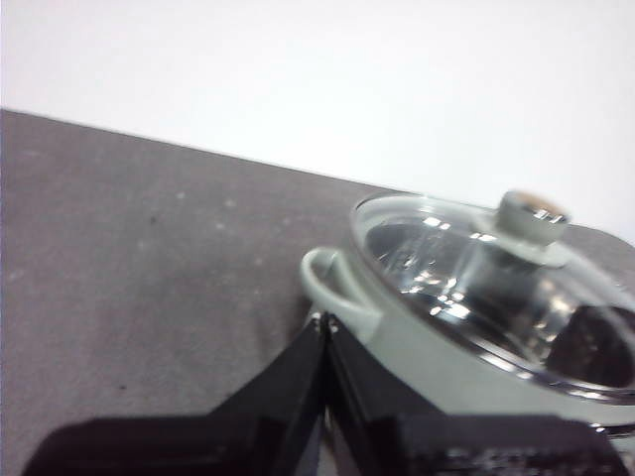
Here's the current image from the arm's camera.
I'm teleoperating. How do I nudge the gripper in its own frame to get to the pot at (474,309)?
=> 137 millimetres to the right, 135 millimetres down and 250 millimetres forward
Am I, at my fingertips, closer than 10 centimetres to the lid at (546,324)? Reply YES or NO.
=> NO
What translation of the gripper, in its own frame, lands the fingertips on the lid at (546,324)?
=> 193 millimetres to the right, 137 millimetres down and 229 millimetres forward
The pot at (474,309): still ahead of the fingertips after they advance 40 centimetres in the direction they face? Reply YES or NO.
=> NO
